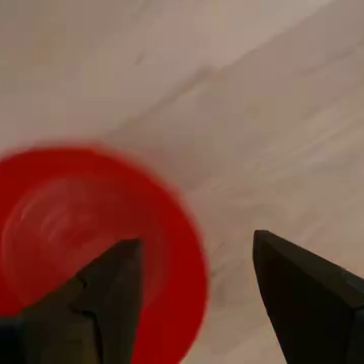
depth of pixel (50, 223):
16 cm
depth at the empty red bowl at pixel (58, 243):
16 cm
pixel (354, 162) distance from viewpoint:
18 cm
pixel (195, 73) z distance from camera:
17 cm
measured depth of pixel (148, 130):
17 cm
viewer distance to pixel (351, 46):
17 cm
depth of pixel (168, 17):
16 cm
